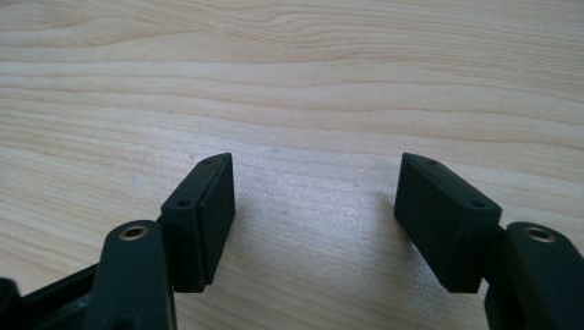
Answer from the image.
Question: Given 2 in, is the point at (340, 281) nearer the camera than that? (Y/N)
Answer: N

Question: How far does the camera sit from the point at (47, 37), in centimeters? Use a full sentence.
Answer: The distance from the camera to the point at (47, 37) is 15.3 cm.

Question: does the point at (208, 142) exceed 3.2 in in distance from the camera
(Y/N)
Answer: Y

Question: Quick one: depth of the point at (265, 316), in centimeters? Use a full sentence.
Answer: In this image, the depth of the point at (265, 316) is roughly 9.0 cm.

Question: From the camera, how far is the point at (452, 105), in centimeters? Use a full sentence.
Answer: The distance between the lens and the point at (452, 105) is 13.4 cm.

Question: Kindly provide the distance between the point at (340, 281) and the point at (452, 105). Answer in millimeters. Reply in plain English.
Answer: Straight-line distance, the point at (340, 281) to the point at (452, 105): 94 mm.

